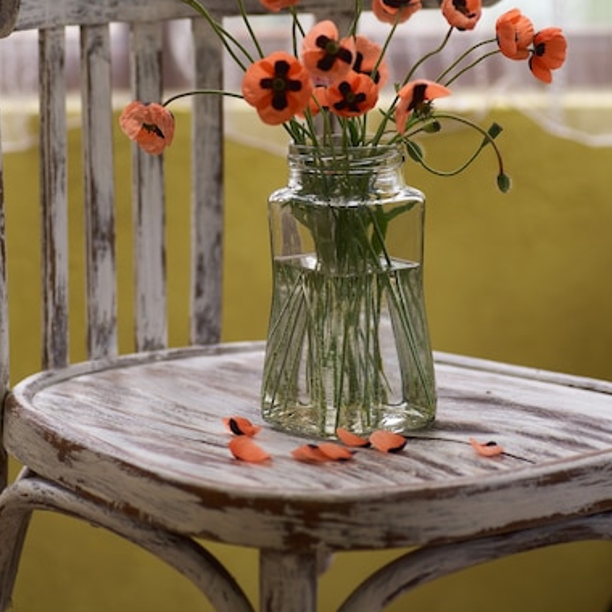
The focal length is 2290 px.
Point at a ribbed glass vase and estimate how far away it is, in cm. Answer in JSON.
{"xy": [347, 297], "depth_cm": 136.6}
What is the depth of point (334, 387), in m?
1.371
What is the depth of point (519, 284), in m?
2.056
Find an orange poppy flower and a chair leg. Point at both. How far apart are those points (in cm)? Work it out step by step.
Orange poppy flower: at (277, 87), depth: about 126.8 cm
Chair leg: at (287, 593), depth: about 127.1 cm
Offset across the image: about 28.0 cm
Depth offset = 127.1 - 126.8 = 0.3 cm
Distance = sqrt(offset across the image^2 + depth offset^2) = sqrt(28.0^2 + 0.3^2) = 28.0 cm
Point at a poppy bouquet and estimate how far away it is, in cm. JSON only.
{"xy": [339, 168], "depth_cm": 135.5}
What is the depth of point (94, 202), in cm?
161.5
